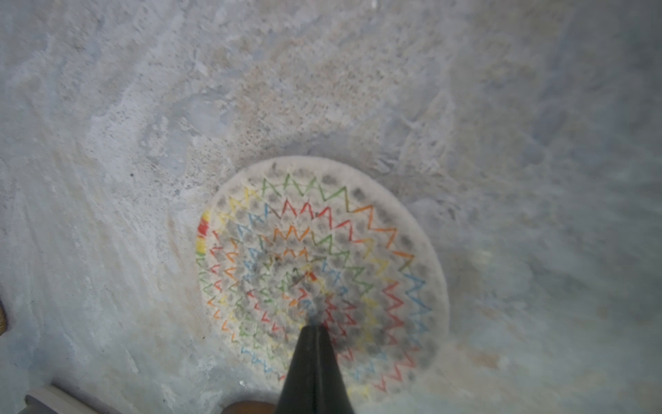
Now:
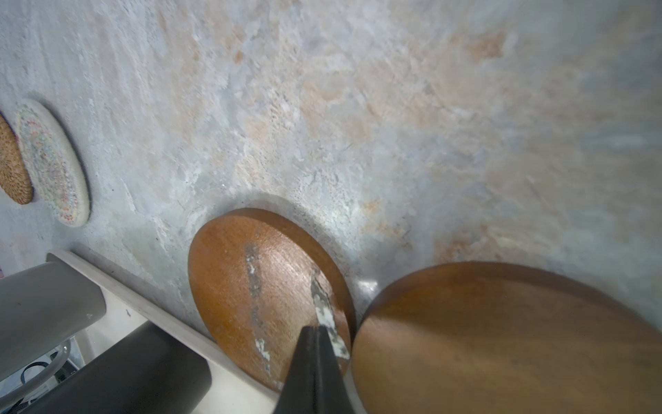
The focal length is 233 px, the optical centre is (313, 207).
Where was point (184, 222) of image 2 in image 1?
[196, 395]
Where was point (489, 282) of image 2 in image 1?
out of view
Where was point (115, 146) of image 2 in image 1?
[116, 320]
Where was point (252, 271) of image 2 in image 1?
out of view
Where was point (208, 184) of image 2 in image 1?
[224, 375]
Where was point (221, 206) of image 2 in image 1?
[238, 394]
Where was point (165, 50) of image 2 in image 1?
[178, 268]
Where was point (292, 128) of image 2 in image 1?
hidden
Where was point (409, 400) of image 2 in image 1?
out of view
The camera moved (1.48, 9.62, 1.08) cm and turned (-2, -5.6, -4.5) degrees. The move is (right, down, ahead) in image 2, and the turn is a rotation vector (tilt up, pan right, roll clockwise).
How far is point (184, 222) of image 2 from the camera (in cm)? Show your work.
Match in image 1: (196, 395)
Lens distortion: small, but non-square pixels can throw off triangulation
Depth ≈ 15.3 cm
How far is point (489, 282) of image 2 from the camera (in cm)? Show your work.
Match in image 1: out of view, so can't triangulate
Depth ≈ 7.6 cm
